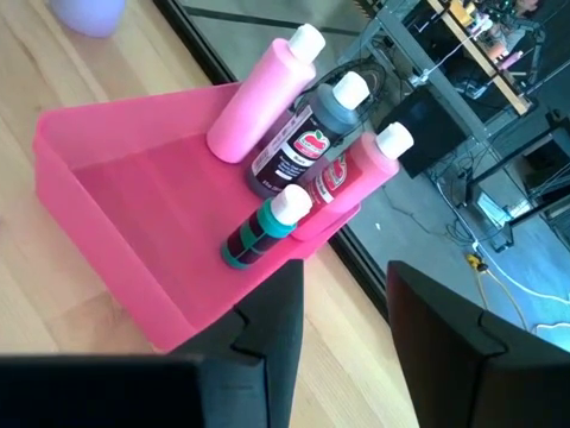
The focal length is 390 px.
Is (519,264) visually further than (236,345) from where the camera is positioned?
Yes

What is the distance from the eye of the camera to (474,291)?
2.396 m

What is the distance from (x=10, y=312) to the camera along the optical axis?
24.8cm

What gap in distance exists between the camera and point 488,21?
2.435 meters

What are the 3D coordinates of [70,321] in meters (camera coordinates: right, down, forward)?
(-0.140, 0.071, 0.264)

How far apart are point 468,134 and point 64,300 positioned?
272.9 centimetres

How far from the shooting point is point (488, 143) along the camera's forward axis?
2.825 metres

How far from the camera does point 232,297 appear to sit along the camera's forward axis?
34.5cm

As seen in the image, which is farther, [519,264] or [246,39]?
[519,264]

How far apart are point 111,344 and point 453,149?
269.5 cm

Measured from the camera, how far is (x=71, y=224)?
27.6cm

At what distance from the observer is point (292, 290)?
0.085 meters

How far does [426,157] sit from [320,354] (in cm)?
257.5

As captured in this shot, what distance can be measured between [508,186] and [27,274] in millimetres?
3775

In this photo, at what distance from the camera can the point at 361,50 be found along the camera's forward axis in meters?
3.082

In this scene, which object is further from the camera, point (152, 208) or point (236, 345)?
point (152, 208)

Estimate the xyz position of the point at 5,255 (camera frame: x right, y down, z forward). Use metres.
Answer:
(-0.181, 0.027, 0.263)
